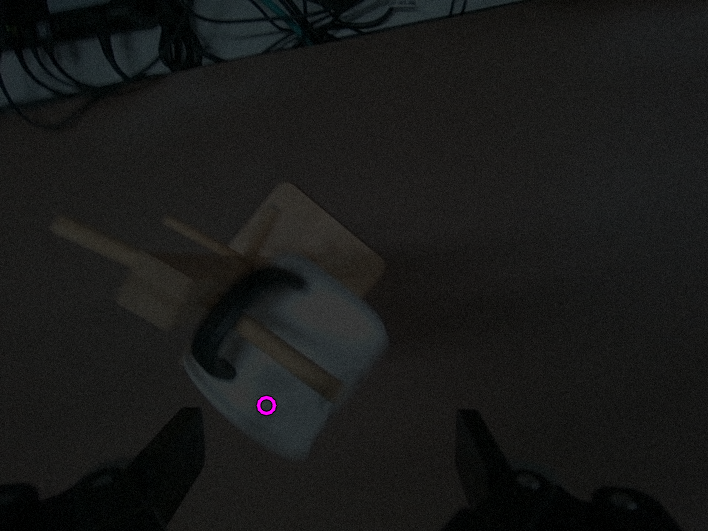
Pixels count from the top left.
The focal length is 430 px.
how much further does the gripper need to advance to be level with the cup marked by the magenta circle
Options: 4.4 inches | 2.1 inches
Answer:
2.1 inches
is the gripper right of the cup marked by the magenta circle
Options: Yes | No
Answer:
Yes
